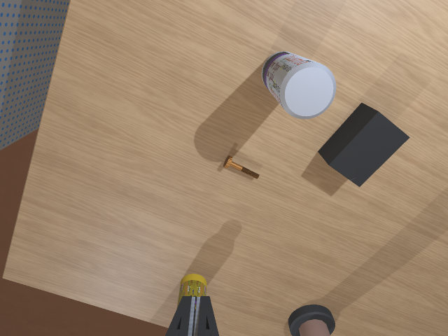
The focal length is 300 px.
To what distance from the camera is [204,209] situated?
1.601 ft

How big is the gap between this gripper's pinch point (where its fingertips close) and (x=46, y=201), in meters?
0.432

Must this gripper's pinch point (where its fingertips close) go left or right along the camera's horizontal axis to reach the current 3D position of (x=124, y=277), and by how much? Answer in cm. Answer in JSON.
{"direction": "left", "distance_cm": 16.9}

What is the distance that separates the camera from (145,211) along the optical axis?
0.487m

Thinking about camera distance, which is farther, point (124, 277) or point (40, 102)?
point (40, 102)

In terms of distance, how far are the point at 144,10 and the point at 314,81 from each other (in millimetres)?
230

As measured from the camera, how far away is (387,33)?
0.380 m

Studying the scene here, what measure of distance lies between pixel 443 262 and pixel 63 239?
679 mm

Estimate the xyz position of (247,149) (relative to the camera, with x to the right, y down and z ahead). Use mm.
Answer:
(35, -28, 444)

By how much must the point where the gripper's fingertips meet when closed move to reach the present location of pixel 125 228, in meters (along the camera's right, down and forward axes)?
(-0.152, 0.037, 0.363)

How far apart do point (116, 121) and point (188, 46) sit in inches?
5.69

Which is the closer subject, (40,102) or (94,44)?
(94,44)

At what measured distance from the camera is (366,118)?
15.21 inches

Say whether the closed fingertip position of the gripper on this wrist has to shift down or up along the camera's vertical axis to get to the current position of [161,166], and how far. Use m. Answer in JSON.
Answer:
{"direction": "up", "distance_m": 0.066}

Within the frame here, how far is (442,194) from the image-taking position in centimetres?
48.5

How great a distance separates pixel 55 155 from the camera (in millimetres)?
441

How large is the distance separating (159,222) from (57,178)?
0.170 metres

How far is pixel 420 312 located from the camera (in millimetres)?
605

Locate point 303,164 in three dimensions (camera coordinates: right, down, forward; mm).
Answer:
(121, -5, 457)

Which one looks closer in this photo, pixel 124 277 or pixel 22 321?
pixel 124 277

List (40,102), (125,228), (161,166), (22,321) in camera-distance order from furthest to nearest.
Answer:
(22,321), (40,102), (125,228), (161,166)

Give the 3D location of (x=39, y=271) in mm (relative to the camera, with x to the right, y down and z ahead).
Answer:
(-332, 187, 537)

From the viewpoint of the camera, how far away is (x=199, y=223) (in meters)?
0.500

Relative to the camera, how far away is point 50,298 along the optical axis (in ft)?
5.873

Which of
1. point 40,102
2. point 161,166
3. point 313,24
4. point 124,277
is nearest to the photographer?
point 313,24

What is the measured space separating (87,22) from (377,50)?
0.368 meters

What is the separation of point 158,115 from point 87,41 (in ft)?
0.405
